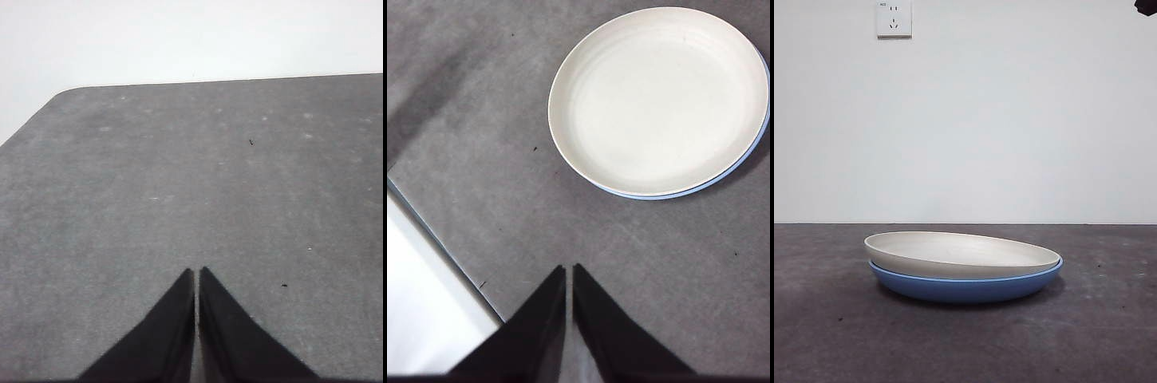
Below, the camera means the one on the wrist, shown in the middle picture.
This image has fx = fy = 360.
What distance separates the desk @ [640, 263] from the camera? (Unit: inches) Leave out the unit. 12.9
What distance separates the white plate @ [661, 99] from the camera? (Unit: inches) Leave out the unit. 14.5
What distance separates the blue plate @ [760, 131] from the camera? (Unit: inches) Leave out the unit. 11.9
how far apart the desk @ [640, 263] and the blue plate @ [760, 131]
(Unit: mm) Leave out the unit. 152
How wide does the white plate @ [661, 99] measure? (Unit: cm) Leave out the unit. 20.0
